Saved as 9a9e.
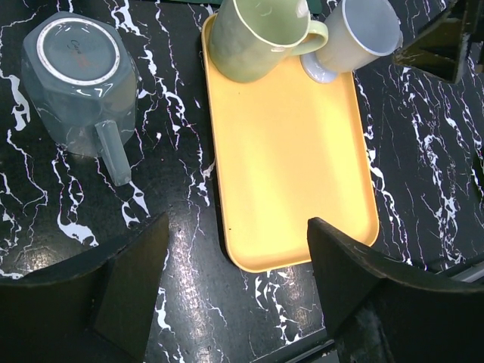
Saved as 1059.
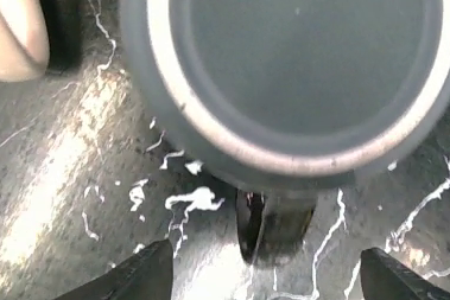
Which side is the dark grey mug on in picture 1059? Right
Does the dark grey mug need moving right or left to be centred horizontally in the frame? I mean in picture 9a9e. Right
